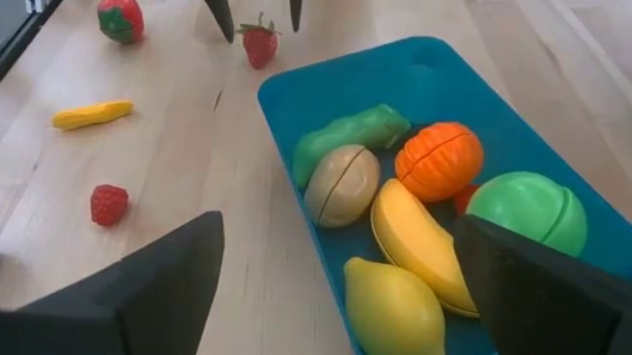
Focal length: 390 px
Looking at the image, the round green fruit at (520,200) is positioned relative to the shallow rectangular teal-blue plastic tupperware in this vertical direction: down.
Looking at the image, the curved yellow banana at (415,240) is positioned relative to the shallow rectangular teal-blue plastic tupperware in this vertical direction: down.
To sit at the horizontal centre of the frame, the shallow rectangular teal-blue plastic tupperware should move left.
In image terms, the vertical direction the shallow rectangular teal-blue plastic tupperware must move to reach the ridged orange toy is down.
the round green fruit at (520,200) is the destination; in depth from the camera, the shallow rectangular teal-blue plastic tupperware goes closer
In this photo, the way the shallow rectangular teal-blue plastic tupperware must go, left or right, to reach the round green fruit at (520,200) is right.
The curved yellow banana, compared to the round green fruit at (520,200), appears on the left side in the image.
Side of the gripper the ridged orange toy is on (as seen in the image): right
